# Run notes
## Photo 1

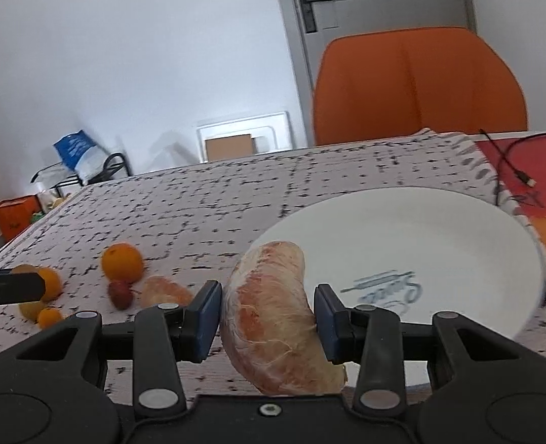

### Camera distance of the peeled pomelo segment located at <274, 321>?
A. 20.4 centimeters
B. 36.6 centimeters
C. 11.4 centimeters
C.

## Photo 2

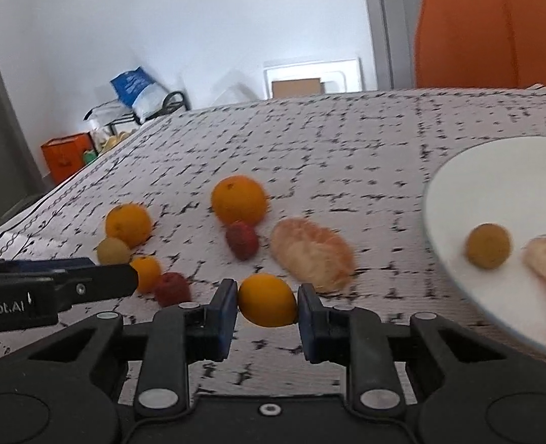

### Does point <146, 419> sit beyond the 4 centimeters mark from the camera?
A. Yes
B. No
A.

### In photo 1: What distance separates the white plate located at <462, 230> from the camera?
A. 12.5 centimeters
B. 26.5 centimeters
B.

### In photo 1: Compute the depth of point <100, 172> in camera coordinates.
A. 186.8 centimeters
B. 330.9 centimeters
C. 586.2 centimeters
A.

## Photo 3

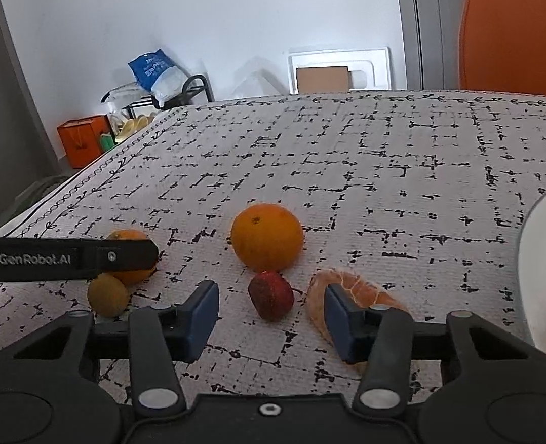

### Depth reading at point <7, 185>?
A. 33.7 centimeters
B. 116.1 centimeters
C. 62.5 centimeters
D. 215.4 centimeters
D.

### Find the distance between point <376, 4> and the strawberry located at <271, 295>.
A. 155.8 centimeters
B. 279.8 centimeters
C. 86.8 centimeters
A.

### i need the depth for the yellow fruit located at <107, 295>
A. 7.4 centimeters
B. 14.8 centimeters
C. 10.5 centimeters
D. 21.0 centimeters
D.

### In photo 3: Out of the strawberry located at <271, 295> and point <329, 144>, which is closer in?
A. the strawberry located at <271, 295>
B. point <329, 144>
A.

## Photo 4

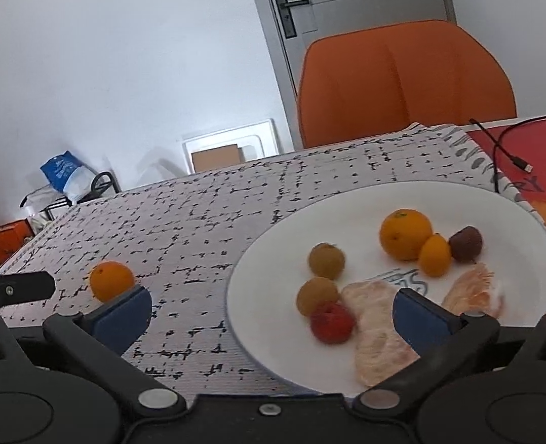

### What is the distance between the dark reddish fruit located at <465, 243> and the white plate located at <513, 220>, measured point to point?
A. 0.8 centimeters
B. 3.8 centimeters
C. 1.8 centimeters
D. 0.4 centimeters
B.

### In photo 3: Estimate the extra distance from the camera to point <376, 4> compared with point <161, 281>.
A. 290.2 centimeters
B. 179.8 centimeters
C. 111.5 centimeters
C.

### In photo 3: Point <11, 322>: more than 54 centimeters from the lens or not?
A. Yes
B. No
B.

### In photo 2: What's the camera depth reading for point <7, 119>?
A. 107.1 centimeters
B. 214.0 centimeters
B.

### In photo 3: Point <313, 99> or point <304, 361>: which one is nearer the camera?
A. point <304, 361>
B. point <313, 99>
A.

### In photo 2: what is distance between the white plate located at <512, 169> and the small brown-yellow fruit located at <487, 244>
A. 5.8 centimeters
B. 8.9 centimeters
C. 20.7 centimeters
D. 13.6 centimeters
B.

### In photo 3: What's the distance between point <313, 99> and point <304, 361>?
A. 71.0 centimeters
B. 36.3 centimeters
B.

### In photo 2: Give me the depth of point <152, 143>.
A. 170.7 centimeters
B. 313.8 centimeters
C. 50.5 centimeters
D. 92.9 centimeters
C.

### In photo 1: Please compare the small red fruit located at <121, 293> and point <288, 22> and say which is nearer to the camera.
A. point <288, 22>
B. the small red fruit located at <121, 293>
B.

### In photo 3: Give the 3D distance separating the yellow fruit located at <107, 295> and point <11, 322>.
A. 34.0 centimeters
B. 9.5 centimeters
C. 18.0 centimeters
B.

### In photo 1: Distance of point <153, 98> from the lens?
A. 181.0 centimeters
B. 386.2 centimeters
A.

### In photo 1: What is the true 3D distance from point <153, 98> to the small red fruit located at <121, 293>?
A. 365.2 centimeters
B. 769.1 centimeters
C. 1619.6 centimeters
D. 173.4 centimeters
D.

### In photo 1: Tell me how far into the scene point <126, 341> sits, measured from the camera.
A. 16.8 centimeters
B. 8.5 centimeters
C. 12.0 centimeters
B.

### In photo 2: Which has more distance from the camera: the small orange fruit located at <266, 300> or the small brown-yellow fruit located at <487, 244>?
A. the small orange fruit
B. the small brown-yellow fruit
B.

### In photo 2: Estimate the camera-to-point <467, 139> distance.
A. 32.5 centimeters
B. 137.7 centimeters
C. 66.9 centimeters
A.

